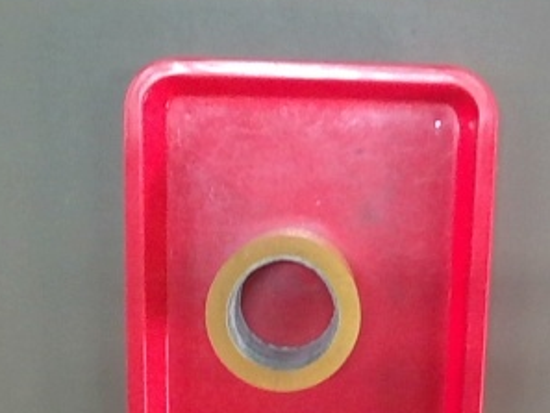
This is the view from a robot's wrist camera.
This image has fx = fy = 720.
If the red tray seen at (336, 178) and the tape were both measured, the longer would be the red tray.
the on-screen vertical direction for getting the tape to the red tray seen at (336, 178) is up
